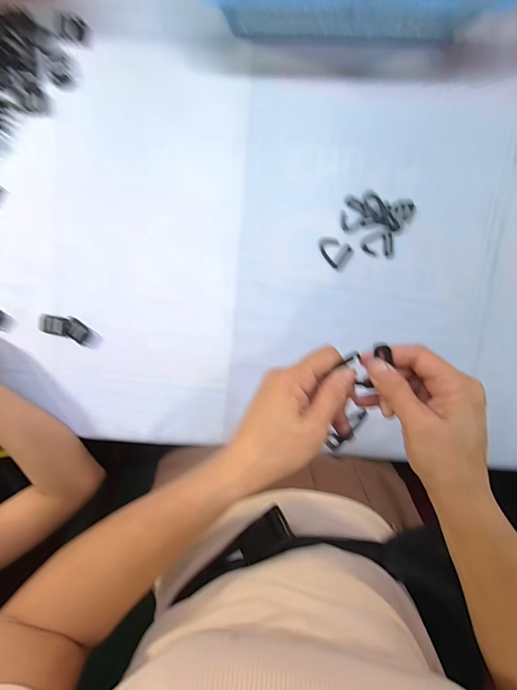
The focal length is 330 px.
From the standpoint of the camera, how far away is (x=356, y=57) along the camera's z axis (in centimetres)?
42.5

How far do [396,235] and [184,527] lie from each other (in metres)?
0.427

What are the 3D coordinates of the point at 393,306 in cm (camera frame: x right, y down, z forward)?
(19.1, -5.4, 47.2)

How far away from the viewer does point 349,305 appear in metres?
0.469

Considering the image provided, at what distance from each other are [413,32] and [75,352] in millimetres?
601

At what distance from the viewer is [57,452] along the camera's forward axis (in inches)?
18.13

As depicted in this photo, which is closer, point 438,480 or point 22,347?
point 438,480

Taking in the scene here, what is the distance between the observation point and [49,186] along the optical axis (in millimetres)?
442

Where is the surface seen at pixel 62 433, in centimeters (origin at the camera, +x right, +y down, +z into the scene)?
(-27.4, 12.3, 46.6)

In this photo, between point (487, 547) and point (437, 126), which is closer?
point (487, 547)

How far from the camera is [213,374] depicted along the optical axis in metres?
0.480

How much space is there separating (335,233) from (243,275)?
13.6cm

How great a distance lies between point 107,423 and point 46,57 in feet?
1.570

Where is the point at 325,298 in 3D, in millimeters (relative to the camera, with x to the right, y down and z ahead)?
(94, -65, 468)

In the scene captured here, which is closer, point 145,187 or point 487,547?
point 487,547

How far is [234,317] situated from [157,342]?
119mm

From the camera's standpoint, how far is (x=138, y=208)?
0.458 m

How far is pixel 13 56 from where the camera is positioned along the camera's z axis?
41.3 cm

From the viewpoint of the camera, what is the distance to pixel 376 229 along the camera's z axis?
1.486 feet

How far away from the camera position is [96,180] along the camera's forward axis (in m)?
0.449
